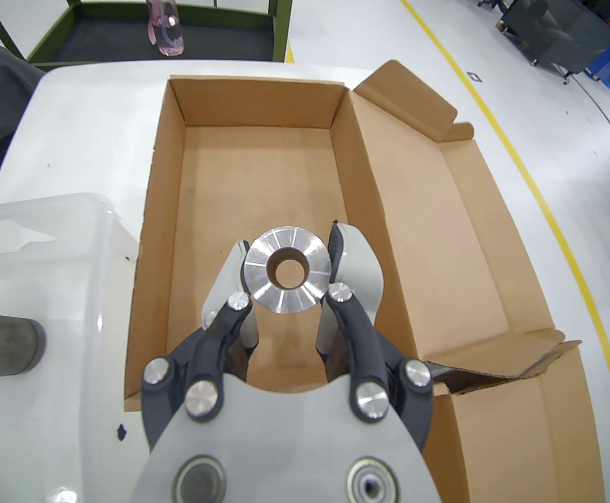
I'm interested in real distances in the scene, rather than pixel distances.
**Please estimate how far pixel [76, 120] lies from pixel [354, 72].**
around 445 mm

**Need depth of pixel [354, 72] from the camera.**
around 397 mm

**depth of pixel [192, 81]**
around 253 mm

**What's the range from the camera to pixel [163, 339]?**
around 208 mm

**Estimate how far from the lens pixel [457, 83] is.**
around 1594 mm

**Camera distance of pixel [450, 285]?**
around 227 mm

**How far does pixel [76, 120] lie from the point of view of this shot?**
around 296 mm

